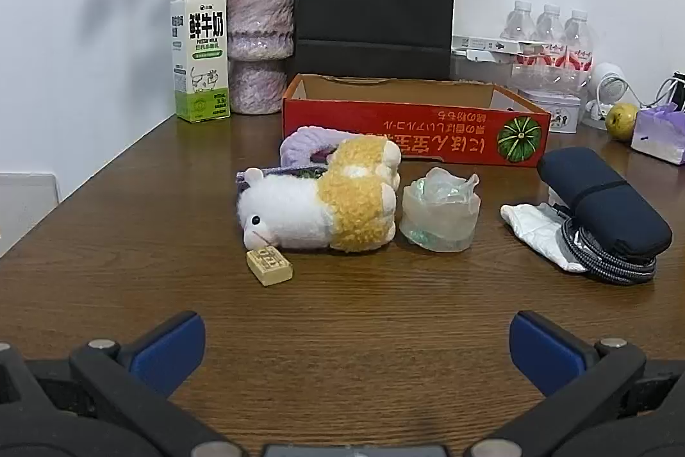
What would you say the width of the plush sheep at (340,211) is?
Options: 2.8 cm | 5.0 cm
5.0 cm
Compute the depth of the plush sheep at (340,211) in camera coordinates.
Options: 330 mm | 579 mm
330 mm
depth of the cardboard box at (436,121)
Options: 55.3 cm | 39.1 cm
55.3 cm
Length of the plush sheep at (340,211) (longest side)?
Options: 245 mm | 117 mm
117 mm
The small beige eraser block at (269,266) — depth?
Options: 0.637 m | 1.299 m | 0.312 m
0.312 m
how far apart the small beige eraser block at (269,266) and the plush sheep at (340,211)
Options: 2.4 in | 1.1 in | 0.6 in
2.4 in
